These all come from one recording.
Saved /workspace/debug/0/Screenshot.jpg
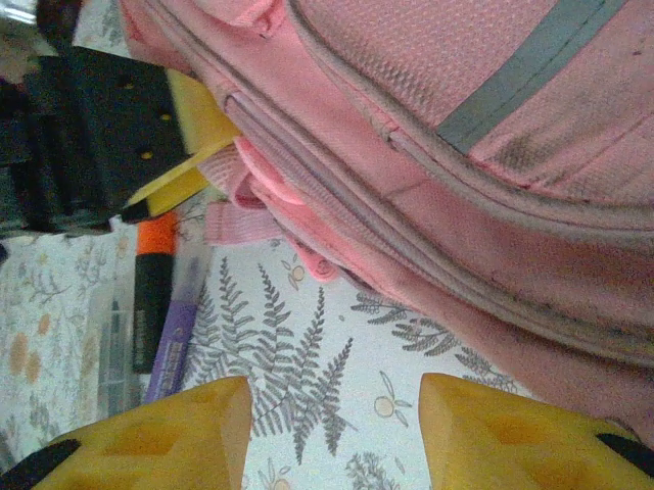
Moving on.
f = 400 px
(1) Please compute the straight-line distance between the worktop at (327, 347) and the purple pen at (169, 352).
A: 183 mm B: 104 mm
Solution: B
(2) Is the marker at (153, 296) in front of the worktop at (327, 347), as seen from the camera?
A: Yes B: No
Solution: B
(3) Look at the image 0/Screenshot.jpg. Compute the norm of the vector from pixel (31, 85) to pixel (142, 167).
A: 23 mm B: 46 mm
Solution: B
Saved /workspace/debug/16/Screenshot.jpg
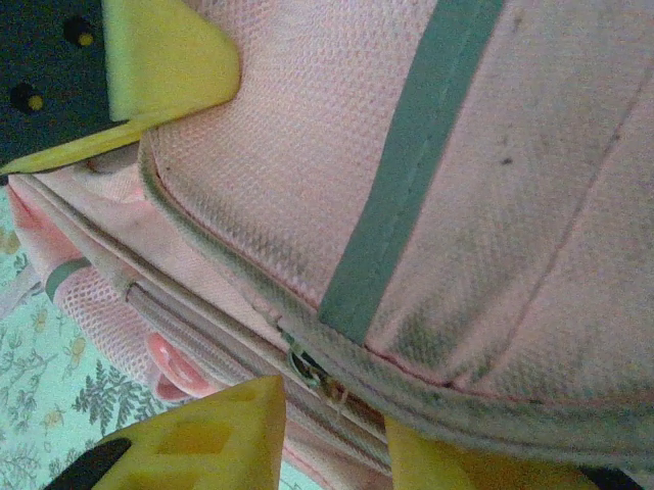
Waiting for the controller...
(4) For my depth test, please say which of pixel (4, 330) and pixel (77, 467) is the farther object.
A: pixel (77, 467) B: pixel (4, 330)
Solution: B
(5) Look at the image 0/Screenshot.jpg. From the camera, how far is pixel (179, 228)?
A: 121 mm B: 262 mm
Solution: B
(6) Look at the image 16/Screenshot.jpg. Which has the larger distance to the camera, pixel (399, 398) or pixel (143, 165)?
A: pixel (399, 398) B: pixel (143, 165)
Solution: B
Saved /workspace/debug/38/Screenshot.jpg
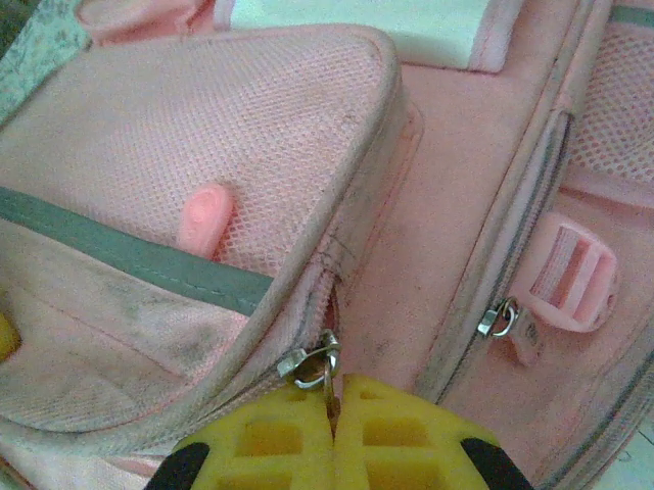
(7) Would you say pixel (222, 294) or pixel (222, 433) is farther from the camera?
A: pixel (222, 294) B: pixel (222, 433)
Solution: A
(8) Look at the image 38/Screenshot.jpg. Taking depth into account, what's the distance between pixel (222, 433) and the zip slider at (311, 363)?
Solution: 23 mm
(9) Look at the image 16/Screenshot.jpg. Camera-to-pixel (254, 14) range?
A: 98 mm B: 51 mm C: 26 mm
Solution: A
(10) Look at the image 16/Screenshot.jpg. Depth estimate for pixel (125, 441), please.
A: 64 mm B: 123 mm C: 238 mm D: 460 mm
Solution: A
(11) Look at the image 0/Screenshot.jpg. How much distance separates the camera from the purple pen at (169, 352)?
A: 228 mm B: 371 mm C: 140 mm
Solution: A
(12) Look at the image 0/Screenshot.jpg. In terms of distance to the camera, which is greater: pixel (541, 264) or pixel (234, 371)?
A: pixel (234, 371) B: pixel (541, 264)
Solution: A
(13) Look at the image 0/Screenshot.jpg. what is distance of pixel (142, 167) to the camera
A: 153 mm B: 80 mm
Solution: A
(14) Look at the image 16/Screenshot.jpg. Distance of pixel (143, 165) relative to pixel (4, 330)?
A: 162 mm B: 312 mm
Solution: B
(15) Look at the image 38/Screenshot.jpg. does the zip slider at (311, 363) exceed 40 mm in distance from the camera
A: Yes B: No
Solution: A
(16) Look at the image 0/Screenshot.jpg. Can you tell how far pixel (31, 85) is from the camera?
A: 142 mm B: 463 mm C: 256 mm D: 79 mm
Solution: A
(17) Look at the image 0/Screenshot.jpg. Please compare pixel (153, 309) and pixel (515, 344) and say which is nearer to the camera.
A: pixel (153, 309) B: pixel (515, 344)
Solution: B
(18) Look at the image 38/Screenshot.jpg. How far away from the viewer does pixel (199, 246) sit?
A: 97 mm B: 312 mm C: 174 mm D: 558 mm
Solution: A
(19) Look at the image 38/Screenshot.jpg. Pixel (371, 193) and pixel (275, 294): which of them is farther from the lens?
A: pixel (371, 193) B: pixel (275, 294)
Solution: A
